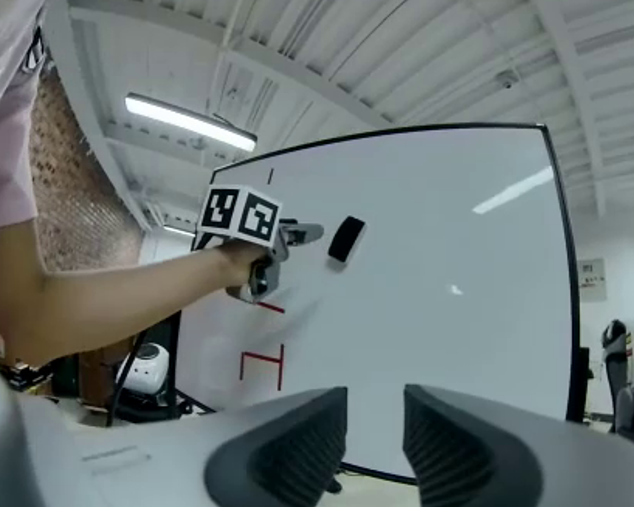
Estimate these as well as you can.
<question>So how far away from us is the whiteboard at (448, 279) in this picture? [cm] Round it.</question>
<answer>44 cm</answer>
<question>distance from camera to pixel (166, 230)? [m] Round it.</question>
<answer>5.15 m</answer>
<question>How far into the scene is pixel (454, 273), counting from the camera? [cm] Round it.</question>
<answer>44 cm</answer>
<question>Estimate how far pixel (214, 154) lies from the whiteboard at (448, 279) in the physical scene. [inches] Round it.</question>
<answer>131 in</answer>
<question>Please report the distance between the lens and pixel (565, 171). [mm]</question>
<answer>1675 mm</answer>
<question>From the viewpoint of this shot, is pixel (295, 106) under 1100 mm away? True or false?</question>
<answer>false</answer>
